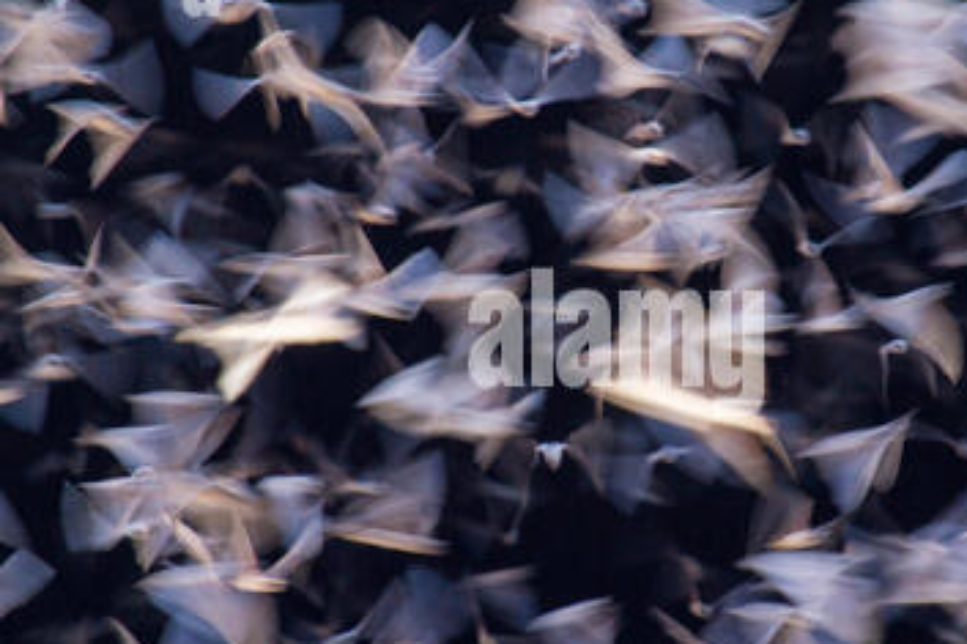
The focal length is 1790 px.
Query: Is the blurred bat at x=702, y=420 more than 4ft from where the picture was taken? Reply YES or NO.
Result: YES.
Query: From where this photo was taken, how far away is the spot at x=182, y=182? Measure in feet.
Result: 6.2ft.
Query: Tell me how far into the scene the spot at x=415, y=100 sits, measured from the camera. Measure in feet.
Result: 6.1ft.
